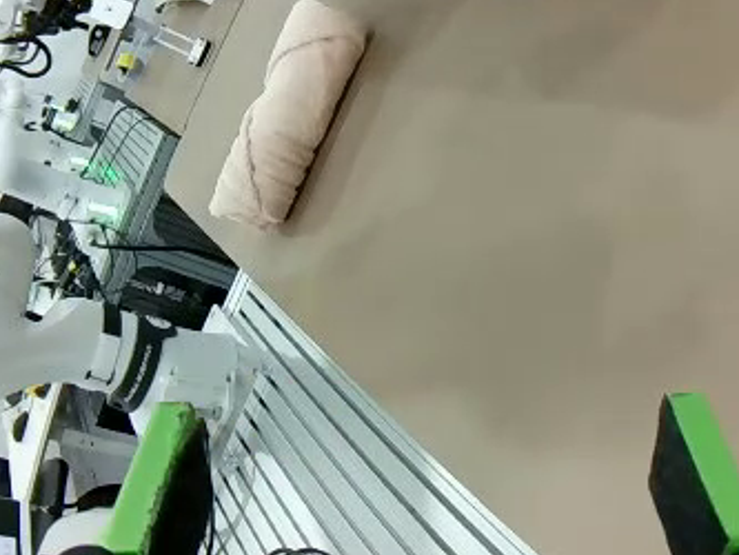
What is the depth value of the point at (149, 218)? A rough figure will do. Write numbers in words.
two hundred eleven centimetres
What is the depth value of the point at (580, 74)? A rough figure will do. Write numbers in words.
forty-six centimetres
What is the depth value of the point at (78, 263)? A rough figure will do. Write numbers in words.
two hundred twenty-five centimetres
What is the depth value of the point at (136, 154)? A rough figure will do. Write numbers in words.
two hundred nineteen centimetres
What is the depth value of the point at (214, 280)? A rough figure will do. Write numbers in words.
two hundred twenty-five centimetres
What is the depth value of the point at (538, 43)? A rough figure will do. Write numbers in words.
fifty centimetres
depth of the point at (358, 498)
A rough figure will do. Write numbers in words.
seventy-eight centimetres
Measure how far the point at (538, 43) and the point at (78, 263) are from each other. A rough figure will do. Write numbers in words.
two hundred centimetres
